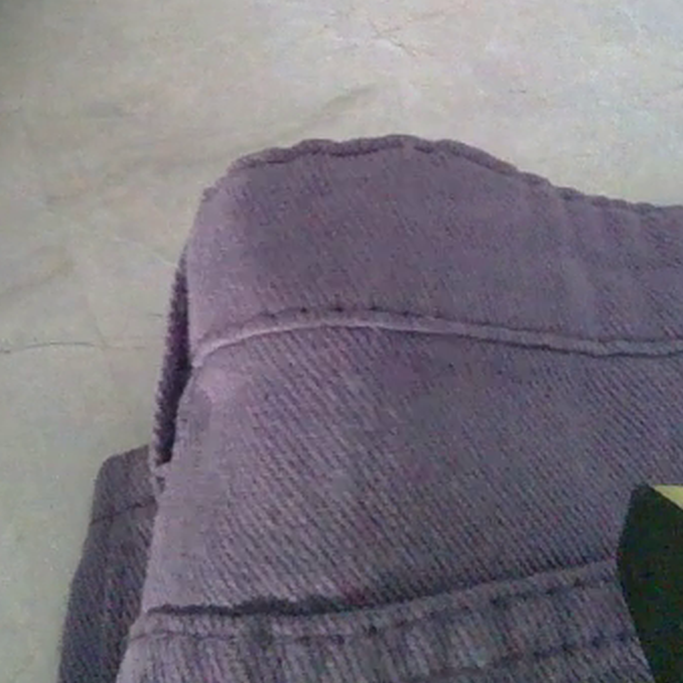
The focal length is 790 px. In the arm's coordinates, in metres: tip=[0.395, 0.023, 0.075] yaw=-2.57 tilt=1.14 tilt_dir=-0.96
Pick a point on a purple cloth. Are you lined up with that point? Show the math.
Purple cloth: at (331, 567)
Where the gripper would land, going straight down: (247, 559)
Error right in the image ≈ 0.011 m
Error up in the image ≈ -0.001 m
Image right, in the arm's axes = (cos(yaw), sin(yaw)) = (cos(-2.57), sin(-2.57)) = (-0.841, -0.541)
Image up, in the arm's axes = (-sin(yaw), cos(yaw)) = (0.541, -0.841)
Move = error right × image right + error up × image up = 0.011 × (-0.841, -0.541) + (-0.001) × (0.541, -0.841) = (-0.010, -0.005) m
Target = tip + move = (0.395, 0.023) + (-0.010, -0.005) = (0.385, 0.018) m
Length of the move = √((-0.010)² + (-0.005)²) = 0.011 m
Lined up (within 0.02 m)? 0.011 < 0.02, so yes
